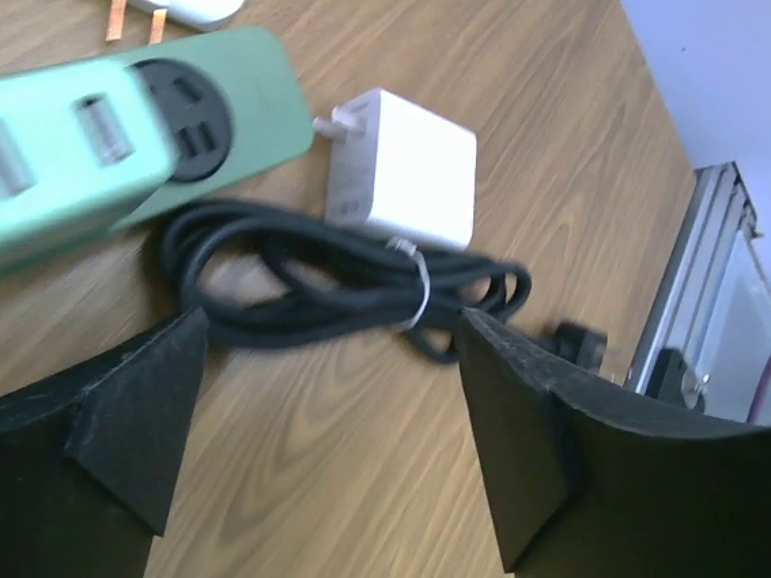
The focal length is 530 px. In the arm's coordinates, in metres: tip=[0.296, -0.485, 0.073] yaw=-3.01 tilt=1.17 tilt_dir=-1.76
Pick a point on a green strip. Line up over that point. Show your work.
Green strip: pixel (49, 170)
Going straight down, the gripper lands at: (278, 322)
Error right in the picture ≈ -0.075 m
Error up in the picture ≈ 0.020 m
Picture right, in the arm's axes = (cos(yaw), sin(yaw)) = (cos(-3.01), sin(-3.01)) = (-0.991, -0.131)
Picture up, in the arm's axes = (-sin(yaw), cos(yaw)) = (0.131, -0.991)
Move = error right * picture right + error up * picture up = -0.075 * (-0.991, -0.131) + 0.020 * (0.131, -0.991) = (0.077, -0.010) m
Goal = tip + move = (0.296, -0.485) + (0.077, -0.010) = (0.373, -0.495) m
Distance to move = sqrt(0.077^2 + (-0.010)^2) = 0.078 m
Already lined up (within 0.02 m)? 0.078 >= 0.02, so no
